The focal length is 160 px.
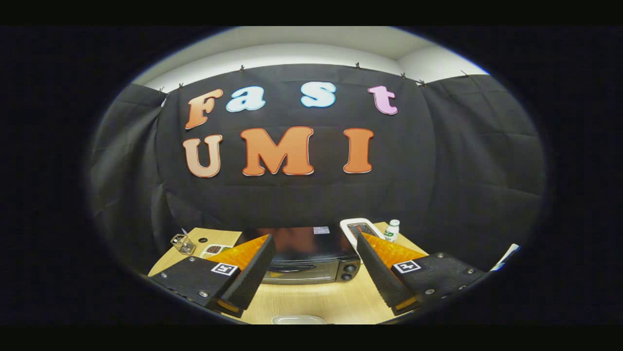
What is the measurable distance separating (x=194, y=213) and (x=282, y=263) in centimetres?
103.0

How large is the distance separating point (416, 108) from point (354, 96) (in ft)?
1.73

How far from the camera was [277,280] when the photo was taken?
0.42 m

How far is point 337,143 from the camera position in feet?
3.03

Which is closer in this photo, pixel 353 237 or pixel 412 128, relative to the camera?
pixel 353 237

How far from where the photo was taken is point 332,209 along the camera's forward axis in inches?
38.55

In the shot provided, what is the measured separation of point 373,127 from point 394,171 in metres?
0.36

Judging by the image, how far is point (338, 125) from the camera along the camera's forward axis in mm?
911

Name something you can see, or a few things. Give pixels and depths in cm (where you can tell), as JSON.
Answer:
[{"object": "white tray", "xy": [359, 228], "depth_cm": 66.8}, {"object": "small white bottle", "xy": [392, 230]}, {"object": "clear glass container", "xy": [184, 243]}, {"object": "dark toaster oven", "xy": [311, 256], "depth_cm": 42.1}, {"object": "wooden table", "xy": [316, 300], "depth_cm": 36.6}, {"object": "small patterned dish", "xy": [212, 250], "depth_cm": 63.8}]

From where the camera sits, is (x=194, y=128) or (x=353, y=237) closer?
(x=353, y=237)

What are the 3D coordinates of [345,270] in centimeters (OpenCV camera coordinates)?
(9.1, 30.8, 41.1)

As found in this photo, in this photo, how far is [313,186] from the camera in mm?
957

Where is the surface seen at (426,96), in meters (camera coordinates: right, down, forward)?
(0.937, -0.829, 0.899)

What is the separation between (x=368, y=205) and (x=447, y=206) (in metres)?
0.66

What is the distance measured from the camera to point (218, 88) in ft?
2.67

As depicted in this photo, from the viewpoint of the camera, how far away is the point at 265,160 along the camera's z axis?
91.8cm

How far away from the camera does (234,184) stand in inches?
36.90

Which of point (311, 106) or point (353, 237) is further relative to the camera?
point (311, 106)
